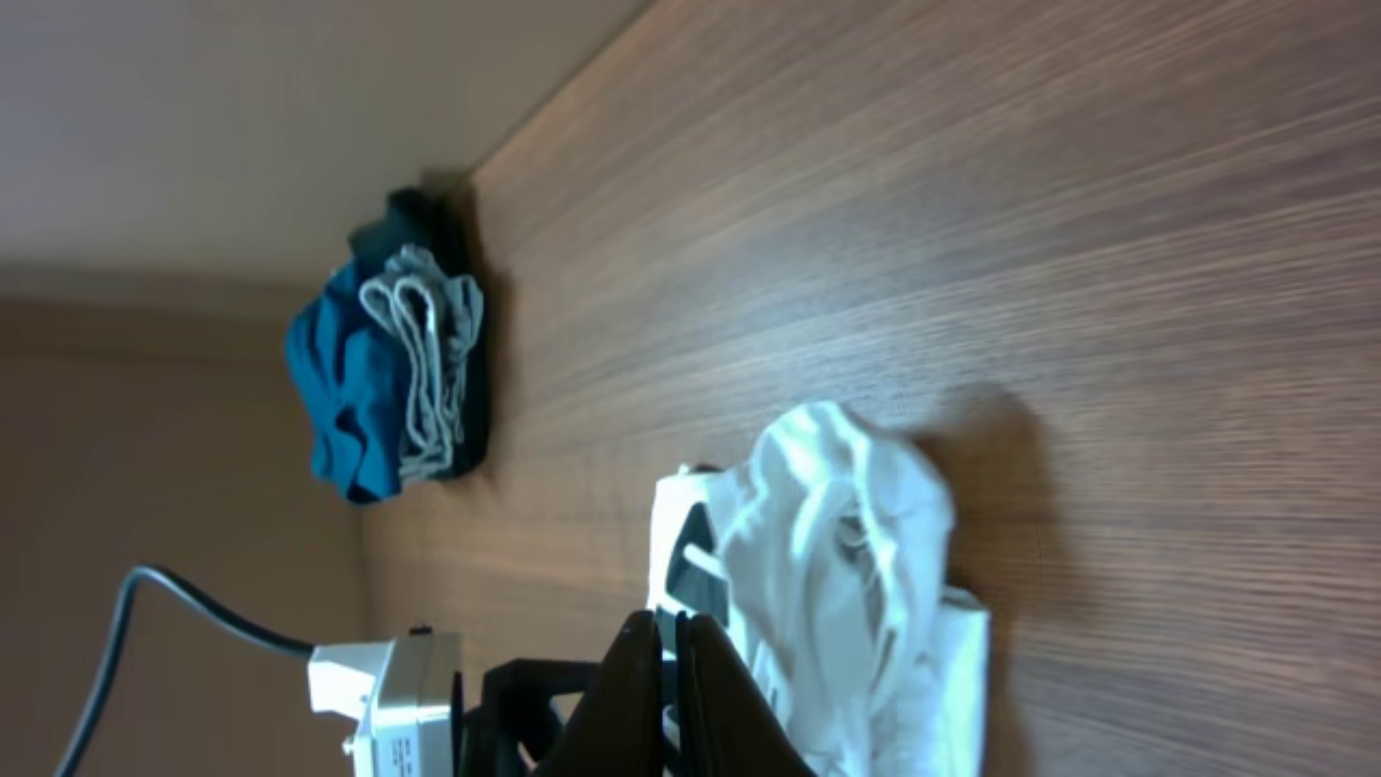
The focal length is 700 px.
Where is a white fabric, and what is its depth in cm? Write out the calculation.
Location: (419, 303)
Edges: (408, 246), (455, 445)
Size in the image = sqrt((455 - 408)^2 + (445 - 246)^2) = 204 px
Actual size ≈ 18.4 cm
Depth = focal length * actual size / size in the image = 700 * 18.4 / 204 = 63.1 cm
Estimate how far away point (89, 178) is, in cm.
60.0
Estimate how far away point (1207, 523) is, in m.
0.227
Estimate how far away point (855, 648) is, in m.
0.256
